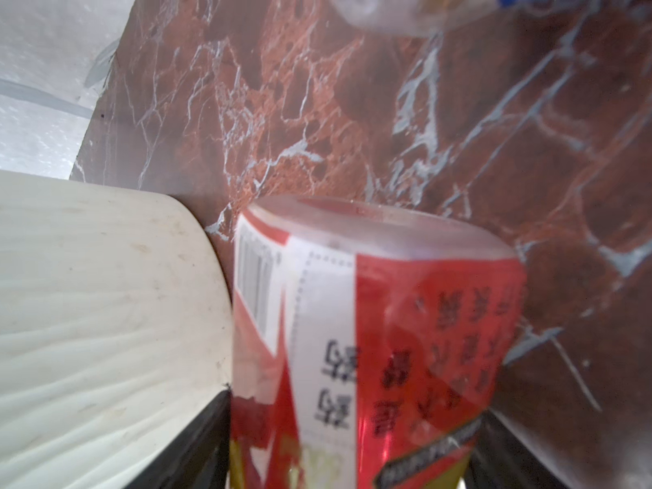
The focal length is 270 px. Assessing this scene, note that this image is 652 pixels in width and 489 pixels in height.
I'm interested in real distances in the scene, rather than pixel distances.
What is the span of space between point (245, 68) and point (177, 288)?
12.7cm

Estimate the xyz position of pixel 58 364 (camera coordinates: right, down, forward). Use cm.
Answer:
(-10.7, 4.5, 11.7)

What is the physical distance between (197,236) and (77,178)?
336 millimetres

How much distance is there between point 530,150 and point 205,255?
18.0 centimetres

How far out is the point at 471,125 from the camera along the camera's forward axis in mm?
93

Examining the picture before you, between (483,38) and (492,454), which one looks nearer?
(492,454)

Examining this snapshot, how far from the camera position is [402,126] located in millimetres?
108

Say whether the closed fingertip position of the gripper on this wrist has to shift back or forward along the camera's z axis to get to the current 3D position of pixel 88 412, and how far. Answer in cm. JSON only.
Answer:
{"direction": "forward", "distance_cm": 2.7}

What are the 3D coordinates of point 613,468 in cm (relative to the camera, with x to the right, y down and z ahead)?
(8.3, 6.0, 7.4)

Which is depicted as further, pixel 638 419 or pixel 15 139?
pixel 15 139

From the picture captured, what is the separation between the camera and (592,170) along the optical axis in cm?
7.4

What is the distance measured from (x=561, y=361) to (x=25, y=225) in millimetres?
218

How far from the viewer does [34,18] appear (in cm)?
27.3

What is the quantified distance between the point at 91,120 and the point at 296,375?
0.435 meters

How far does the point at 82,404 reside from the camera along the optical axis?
12.0 cm

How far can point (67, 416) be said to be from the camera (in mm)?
116

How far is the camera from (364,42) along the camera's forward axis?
117mm

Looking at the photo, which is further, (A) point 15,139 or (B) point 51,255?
(A) point 15,139

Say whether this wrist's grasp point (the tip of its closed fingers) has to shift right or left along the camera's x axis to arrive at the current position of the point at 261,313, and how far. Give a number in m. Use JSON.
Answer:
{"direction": "left", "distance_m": 0.018}

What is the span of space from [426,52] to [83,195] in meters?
0.191

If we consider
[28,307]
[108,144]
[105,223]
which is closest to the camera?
[28,307]

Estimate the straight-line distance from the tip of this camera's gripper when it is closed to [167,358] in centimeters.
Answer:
10.1

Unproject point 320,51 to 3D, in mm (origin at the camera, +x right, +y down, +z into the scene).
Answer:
(-2, -86, 132)

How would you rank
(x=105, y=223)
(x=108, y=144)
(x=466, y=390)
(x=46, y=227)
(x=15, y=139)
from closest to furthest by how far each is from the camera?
(x=466, y=390) < (x=46, y=227) < (x=105, y=223) < (x=108, y=144) < (x=15, y=139)

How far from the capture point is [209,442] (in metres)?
0.076

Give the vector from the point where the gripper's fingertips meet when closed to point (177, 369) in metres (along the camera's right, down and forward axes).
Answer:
(-0.082, 0.011, 0.056)

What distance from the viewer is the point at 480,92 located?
0.091 meters
